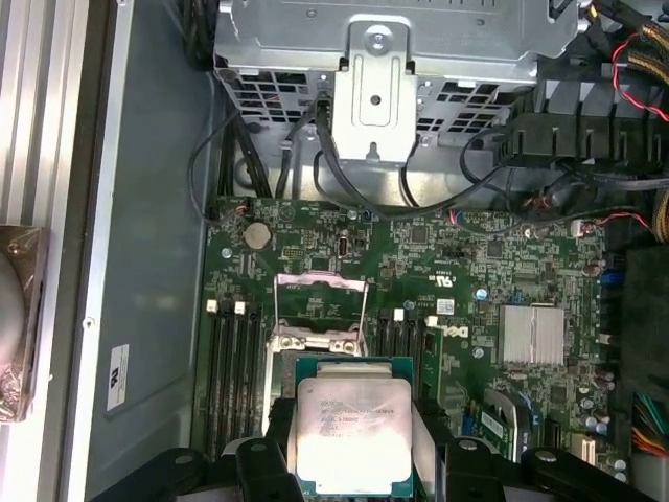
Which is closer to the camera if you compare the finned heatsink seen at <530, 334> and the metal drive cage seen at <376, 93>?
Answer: The metal drive cage sits closer.
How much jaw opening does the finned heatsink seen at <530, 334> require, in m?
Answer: About 0.046 meters, judging by the image.
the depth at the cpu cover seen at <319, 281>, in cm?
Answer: About 31.5 centimeters from the camera.
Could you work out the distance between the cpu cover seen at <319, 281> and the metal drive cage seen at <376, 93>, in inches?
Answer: About 5.6 inches, straight-line.
